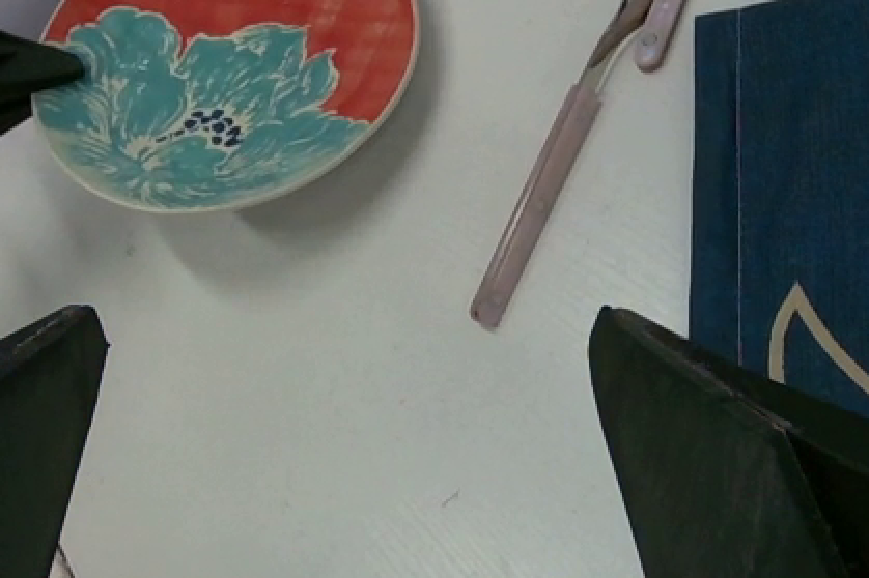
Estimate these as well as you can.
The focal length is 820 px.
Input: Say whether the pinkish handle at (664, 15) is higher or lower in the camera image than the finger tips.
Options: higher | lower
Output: higher
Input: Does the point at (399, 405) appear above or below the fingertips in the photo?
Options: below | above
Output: below
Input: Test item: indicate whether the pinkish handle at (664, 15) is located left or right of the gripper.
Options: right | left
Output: right
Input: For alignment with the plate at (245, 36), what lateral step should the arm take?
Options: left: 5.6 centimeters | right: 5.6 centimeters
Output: left: 5.6 centimeters
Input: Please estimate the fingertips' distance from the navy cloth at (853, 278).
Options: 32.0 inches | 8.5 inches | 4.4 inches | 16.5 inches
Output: 8.5 inches
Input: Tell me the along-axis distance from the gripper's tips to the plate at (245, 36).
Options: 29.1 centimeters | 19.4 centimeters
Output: 29.1 centimeters
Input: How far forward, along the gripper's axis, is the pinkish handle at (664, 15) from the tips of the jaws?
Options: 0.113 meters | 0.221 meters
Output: 0.221 meters
